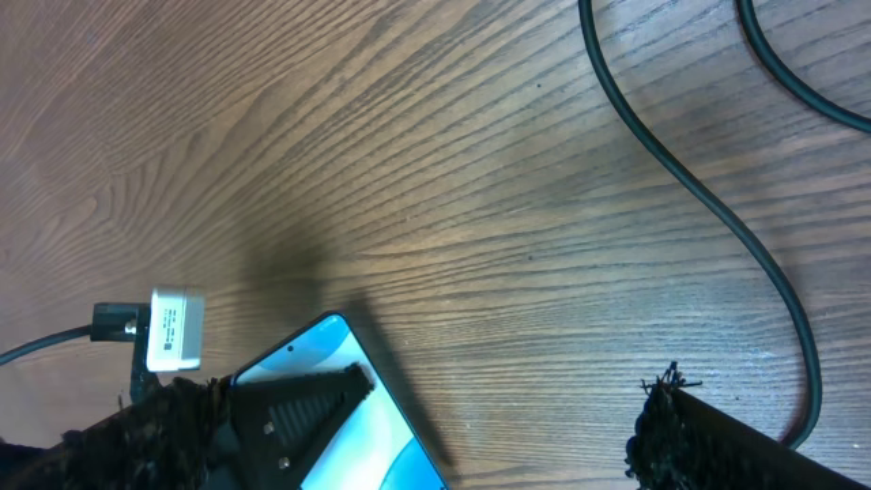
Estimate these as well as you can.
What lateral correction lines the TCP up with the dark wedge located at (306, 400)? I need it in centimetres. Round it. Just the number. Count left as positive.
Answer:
7
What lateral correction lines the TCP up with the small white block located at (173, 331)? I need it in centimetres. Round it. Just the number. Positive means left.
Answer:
12
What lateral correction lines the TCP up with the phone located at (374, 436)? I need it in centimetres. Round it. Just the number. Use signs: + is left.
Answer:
4
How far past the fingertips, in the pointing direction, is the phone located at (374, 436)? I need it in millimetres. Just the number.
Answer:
130
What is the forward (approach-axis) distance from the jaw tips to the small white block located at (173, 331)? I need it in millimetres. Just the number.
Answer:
99
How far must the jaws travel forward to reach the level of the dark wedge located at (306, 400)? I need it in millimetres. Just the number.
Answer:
112
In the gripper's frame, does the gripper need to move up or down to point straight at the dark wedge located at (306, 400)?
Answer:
down
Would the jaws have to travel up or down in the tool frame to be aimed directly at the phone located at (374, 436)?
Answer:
down
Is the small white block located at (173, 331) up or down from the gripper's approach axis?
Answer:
down
